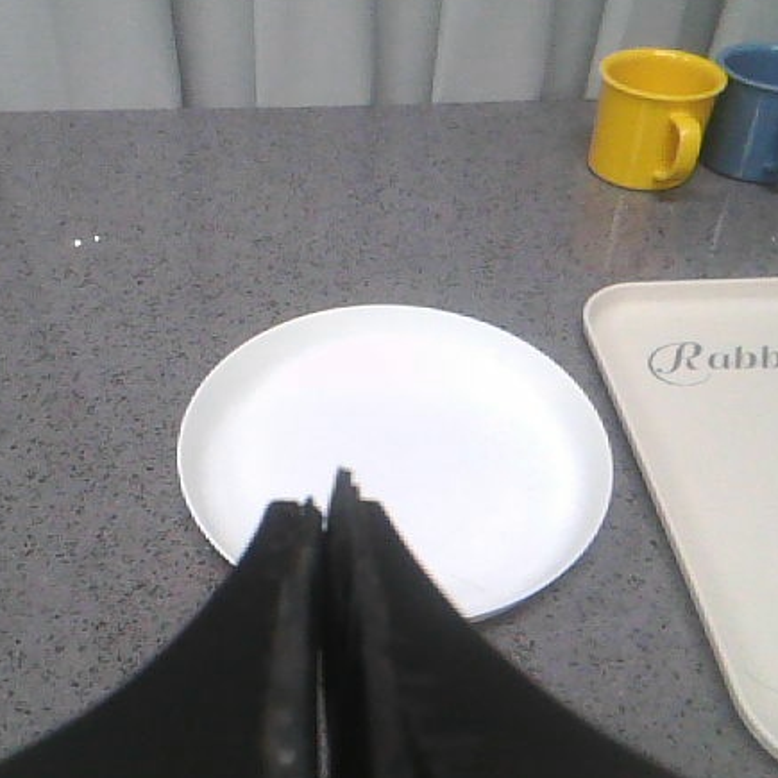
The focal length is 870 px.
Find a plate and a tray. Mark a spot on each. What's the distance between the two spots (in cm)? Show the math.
Plate: at (456, 424), depth ≈ 41.4 cm
Tray: at (753, 389), depth ≈ 42.4 cm
Difference across the image ≈ 14.4 cm
Depth difference = 42.4 - 41.4 = 1.0 cm
Total distance = sqrt(difference across the image^2 + depth difference^2) = sqrt(14.4^2 + 1.0^2) = 14.4 cm
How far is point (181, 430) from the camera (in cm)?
38.4
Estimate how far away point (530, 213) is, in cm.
55.6
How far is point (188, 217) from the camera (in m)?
0.56
